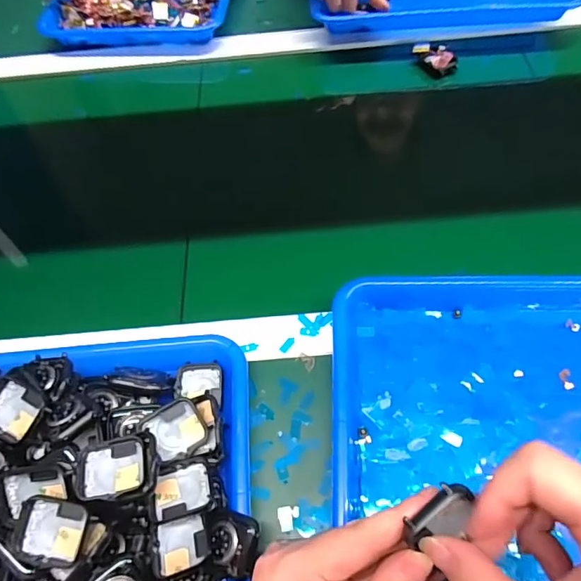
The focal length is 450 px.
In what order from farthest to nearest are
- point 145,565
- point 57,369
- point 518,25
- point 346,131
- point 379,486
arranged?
point 346,131 > point 518,25 > point 57,369 > point 379,486 > point 145,565

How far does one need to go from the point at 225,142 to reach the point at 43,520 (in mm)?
949

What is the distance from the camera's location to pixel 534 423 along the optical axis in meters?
0.327

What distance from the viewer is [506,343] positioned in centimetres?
36.4

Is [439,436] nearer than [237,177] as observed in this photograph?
Yes

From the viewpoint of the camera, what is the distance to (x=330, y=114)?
109.2cm

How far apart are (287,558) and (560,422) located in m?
0.248

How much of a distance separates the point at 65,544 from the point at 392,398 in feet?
0.793

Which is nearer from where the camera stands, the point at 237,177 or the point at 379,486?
the point at 379,486

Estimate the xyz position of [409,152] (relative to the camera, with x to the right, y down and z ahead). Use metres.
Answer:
(0.291, -0.326, 1.129)

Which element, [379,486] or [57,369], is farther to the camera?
[57,369]

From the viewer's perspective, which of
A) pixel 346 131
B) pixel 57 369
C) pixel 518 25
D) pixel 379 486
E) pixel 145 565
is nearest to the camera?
pixel 145 565

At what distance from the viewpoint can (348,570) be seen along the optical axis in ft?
0.614

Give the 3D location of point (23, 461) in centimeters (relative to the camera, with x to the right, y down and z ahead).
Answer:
(-18.0, 11.7, 30.3)

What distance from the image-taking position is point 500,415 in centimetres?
33.2

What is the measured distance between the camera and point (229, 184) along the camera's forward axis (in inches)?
44.54

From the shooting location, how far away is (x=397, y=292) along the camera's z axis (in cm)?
39.3

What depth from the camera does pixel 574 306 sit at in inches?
15.01

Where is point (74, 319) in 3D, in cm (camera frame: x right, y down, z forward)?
(-48.0, 7.0, 102.8)

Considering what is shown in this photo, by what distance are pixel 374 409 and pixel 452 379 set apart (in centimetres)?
6.7

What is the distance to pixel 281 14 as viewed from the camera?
664 millimetres

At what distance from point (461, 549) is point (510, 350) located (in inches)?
8.44

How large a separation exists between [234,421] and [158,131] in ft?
2.882
